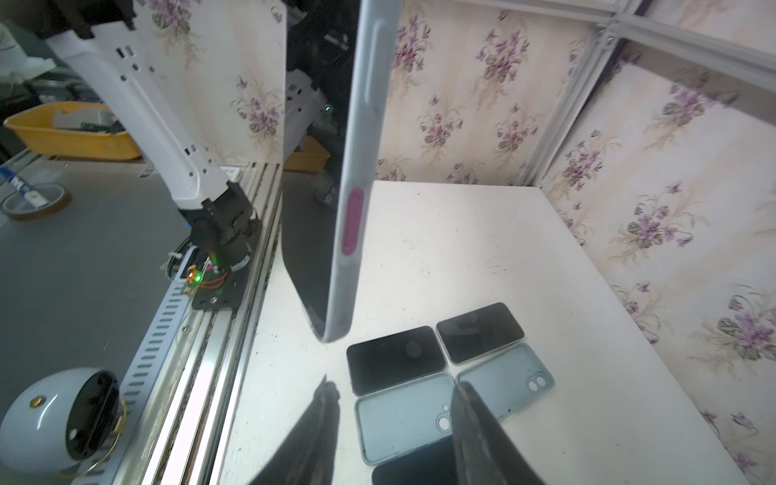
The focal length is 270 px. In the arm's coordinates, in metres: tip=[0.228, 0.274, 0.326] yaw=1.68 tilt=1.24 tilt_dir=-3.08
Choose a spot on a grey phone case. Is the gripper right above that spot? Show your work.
Grey phone case: pixel (505, 378)
Going straight down, the gripper lands at: (355, 483)
Gap right in the image ~ 0.226 m
Gap up in the image ~ 0.121 m
Image right, in the arm's axes = (cos(yaw), sin(yaw)) = (cos(1.68), sin(1.68)) = (-0.109, 0.994)
Image up, in the arm's axes = (-sin(yaw), cos(yaw)) = (-0.994, -0.109)
Move = gap right * image right + gap up * image up = 0.226 * (-0.109, 0.994) + 0.121 * (-0.994, -0.109) = (-0.145, 0.211) m
Goal = tip + move = (0.228, 0.274) + (-0.145, 0.211) = (0.083, 0.485) m
Length of the move = sqrt((-0.145)**2 + 0.211**2) = 0.256 m
Lined up (within 0.02 m)? 0.256 >= 0.02, so no
